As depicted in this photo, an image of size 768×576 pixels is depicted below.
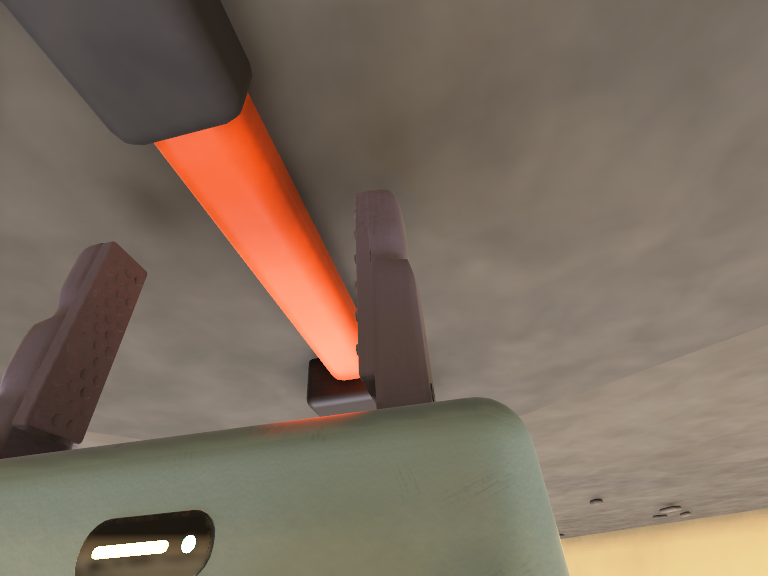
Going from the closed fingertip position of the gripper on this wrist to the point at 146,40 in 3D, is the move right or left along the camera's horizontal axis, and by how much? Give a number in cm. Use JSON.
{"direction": "left", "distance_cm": 3.9}

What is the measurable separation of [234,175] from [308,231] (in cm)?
3.4

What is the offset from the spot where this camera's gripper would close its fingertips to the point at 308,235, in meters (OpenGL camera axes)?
(-0.018, -0.003, -0.020)

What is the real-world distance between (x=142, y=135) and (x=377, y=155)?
0.205ft

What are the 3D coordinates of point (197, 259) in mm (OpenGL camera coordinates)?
(-73, 11, -156)

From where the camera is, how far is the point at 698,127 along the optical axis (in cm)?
12.3

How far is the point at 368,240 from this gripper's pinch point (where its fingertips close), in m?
0.021

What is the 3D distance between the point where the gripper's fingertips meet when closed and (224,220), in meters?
0.041

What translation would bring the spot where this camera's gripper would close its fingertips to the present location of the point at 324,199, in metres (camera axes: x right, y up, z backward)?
(-0.013, 0.009, -0.020)

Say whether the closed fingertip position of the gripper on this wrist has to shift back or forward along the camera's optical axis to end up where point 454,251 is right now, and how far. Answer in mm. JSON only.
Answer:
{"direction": "forward", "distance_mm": 44}

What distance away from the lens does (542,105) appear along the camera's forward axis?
0.114 metres

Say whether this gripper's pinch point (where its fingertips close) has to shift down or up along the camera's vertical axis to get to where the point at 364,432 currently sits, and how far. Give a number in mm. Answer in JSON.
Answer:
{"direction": "down", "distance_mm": 42}

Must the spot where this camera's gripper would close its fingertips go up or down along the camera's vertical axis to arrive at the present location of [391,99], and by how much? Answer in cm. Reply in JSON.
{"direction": "up", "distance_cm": 3.1}

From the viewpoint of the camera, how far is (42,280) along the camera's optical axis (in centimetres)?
16.0

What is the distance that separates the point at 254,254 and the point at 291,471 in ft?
0.299

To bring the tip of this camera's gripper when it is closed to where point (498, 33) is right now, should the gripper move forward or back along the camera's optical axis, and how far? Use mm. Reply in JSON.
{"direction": "back", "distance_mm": 18}

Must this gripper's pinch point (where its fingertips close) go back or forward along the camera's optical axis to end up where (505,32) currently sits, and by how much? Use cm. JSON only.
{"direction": "back", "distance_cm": 1.8}

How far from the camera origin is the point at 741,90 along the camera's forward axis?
11.4 centimetres

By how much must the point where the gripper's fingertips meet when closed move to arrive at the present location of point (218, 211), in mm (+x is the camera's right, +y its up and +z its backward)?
(-41, 1, -1)

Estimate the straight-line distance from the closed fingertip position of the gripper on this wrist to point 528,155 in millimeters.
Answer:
58
